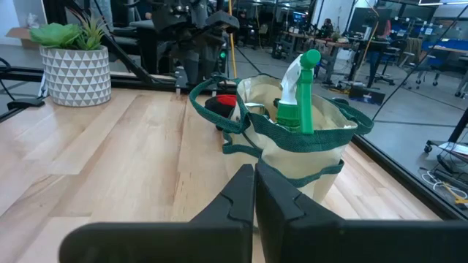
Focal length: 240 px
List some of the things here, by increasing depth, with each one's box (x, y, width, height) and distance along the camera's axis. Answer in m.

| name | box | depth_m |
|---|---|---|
| beige and green tote bag | [189, 75, 184, 128] | 0.227 |
| green spray bottle | [276, 50, 45, 84] | 0.239 |
| wooden desk | [0, 88, 437, 175] | 0.398 |
| red and black object | [205, 95, 31, 36] | 0.485 |
| green succulent plant | [30, 23, 52, 26] | 0.488 |
| white patterned plant pot | [39, 46, 72, 61] | 0.509 |
| green succulent plant | [76, 15, 29, 35] | 0.543 |
| cardboard box | [349, 86, 36, 19] | 4.059 |
| computer monitor | [348, 8, 43, 28] | 4.086 |
| cardboard box | [6, 27, 33, 22] | 4.456 |
| black office chair | [374, 39, 41, 46] | 4.733 |
| wooden desk | [283, 31, 69, 54] | 5.014 |
| computer monitor | [292, 12, 14, 12] | 5.459 |

